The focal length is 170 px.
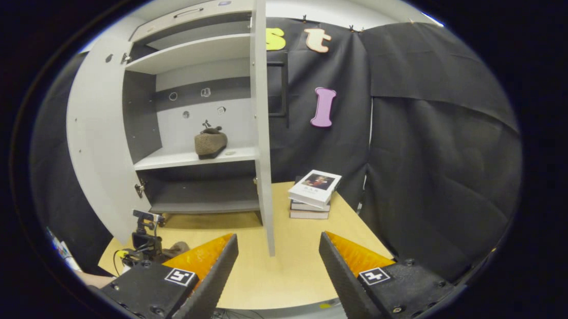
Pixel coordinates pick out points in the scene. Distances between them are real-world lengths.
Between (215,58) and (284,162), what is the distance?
2.591 feet

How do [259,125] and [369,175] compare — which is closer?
[259,125]

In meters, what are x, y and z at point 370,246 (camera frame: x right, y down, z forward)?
(0.315, 0.339, 0.441)

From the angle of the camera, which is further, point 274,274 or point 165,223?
point 165,223

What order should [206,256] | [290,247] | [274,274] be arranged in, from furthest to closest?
1. [290,247]
2. [274,274]
3. [206,256]

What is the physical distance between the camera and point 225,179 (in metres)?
0.72

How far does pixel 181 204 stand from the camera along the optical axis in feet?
1.65

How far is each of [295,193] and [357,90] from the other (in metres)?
0.89

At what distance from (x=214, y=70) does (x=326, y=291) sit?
1022 millimetres

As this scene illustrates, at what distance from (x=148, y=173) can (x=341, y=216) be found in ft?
2.74

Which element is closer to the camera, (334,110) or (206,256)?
(206,256)

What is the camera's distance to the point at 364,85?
925 millimetres

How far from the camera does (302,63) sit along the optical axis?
88.2 cm

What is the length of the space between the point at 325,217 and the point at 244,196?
341 millimetres

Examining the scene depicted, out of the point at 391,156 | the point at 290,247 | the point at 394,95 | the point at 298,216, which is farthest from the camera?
the point at 391,156

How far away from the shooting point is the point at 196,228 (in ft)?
1.74

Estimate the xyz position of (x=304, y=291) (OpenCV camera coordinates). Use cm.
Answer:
(6.2, 39.9, 29.7)

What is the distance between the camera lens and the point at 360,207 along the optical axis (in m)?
1.22

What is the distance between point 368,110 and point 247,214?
105.0 centimetres

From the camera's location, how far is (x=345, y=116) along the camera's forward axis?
1.00 m

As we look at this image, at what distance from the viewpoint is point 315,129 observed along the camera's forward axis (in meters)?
1.01

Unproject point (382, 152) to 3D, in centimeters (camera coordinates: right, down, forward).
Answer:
(66.0, -6.7, 95.4)

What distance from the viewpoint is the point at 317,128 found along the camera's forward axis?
1.01m
